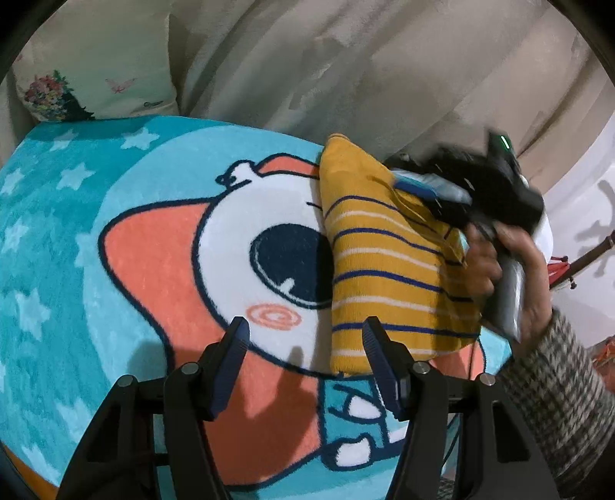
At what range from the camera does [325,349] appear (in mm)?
209

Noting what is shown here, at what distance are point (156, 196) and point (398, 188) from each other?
0.932 feet

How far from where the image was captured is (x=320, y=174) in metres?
0.29

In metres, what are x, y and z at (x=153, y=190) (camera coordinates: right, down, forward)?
(-0.169, -0.074, 0.210)

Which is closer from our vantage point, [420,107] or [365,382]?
[365,382]

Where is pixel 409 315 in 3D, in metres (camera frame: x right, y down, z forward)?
(0.092, 0.051, 0.197)

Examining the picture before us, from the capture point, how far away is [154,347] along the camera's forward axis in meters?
0.15

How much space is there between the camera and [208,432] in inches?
5.39

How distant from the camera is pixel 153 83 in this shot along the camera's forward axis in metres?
0.20

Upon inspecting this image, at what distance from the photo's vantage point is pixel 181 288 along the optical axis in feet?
0.60

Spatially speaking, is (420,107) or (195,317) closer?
(195,317)

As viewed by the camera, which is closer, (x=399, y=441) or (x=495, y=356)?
(x=399, y=441)

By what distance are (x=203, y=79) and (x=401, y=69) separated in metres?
0.31

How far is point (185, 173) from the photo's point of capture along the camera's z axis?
9.28 inches

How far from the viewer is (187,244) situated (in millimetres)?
203

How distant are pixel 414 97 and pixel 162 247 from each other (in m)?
0.42

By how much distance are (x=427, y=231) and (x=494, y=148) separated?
0.13 m
